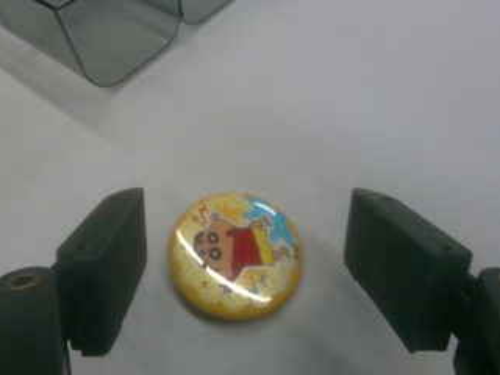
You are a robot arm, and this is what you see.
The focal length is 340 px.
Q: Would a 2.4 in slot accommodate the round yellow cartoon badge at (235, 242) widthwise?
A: yes
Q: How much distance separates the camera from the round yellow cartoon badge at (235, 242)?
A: About 111 mm.
